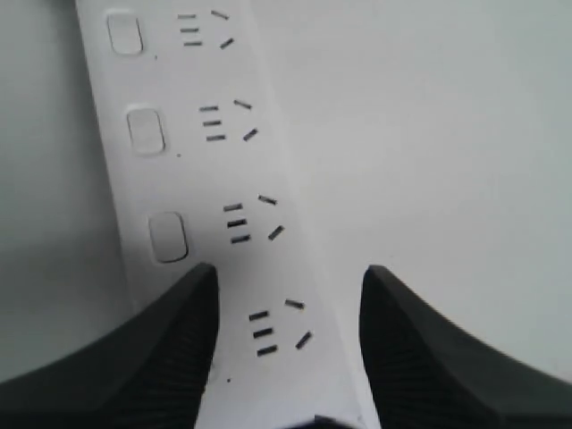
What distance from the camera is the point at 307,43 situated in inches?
9.34

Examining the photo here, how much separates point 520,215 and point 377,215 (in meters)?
0.090

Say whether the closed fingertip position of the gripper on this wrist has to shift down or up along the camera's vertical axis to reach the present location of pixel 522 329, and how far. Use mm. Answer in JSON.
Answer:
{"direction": "down", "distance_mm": 36}

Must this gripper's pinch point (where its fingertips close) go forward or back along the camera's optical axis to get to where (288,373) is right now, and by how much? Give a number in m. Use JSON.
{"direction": "forward", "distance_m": 0.040}

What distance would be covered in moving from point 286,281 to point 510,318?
135mm

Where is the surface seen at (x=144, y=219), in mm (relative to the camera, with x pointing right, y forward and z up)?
(-52, 162, -9)

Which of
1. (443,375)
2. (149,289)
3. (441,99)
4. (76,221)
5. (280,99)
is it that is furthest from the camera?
(441,99)

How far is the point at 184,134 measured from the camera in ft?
0.573

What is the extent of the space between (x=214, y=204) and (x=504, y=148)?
0.181 metres

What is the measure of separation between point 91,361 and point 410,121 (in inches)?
8.36

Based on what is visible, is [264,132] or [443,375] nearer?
[443,375]

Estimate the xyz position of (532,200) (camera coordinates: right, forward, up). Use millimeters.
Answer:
(142, 255, -3)

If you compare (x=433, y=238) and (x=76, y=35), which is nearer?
(x=76, y=35)

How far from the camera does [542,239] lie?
9.86 inches

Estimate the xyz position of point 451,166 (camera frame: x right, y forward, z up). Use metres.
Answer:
(0.092, 0.245, 0.016)

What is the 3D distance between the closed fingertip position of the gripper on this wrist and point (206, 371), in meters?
0.026

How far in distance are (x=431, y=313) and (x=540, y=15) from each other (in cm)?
28.9

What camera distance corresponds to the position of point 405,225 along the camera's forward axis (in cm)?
22.7

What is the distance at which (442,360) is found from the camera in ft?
0.234

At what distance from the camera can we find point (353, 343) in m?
0.202

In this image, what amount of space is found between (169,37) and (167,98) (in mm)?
28

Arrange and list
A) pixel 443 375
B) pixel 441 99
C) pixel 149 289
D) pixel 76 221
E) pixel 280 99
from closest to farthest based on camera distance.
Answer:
pixel 443 375 < pixel 149 289 < pixel 76 221 < pixel 280 99 < pixel 441 99

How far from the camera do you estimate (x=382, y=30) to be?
0.836ft

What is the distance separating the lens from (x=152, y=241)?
0.525 feet

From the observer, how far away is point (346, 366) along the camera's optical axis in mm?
168

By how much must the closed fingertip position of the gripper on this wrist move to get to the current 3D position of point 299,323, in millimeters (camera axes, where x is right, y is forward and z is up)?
(4, 47, -15)

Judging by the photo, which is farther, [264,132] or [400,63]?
[400,63]
